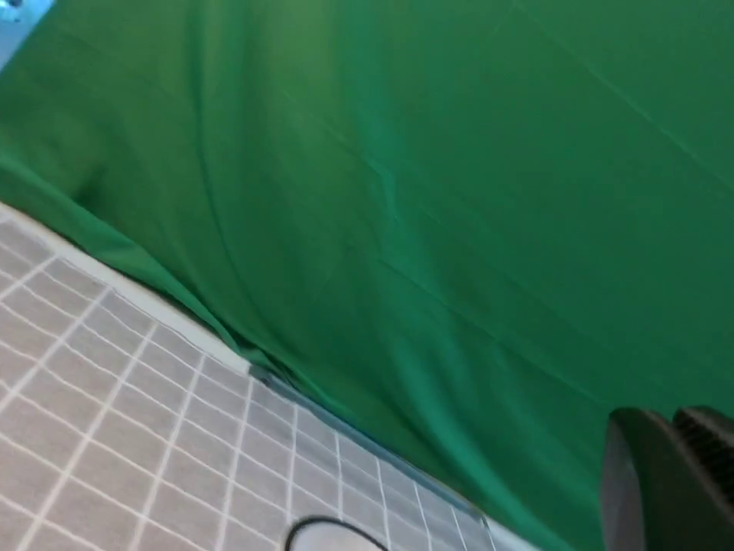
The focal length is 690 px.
<question>What depth does the camera see the point at (380, 285) at?</question>
<answer>0.660 m</answer>
<question>What depth does the camera see the point at (284, 393) at?</question>
<answer>0.643 m</answer>
<question>What depth does the camera see the point at (345, 75) at?</question>
<answer>0.606 m</answer>
<question>What depth does the camera see the point at (30, 259) at?</question>
<answer>0.538 m</answer>
